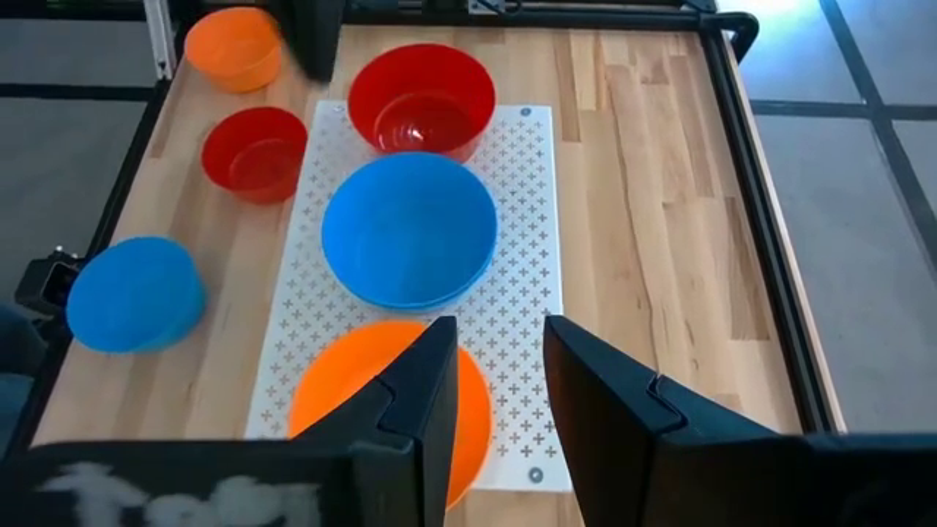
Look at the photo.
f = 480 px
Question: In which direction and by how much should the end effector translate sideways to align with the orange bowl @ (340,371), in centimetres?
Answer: left: 9.1

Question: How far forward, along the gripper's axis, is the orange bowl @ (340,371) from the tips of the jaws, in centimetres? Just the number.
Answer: 16.2

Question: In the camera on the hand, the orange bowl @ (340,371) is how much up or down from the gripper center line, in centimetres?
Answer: down: 11.5

